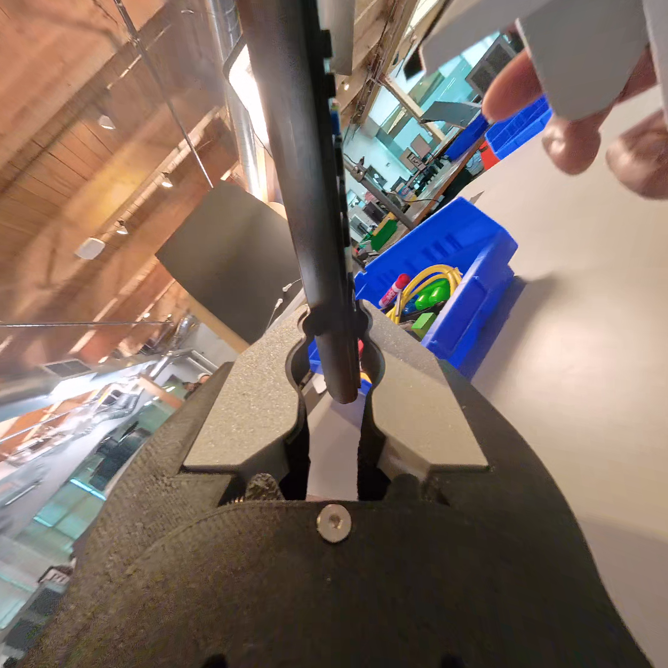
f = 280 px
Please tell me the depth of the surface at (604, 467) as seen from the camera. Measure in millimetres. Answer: 133 millimetres
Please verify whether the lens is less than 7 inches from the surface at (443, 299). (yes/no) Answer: no
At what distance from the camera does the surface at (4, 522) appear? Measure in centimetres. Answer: 473.1 centimetres
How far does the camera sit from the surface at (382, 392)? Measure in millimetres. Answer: 81 millimetres
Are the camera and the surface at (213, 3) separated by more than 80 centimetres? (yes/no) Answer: yes
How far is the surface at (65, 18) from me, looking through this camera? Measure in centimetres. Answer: 180.1 centimetres
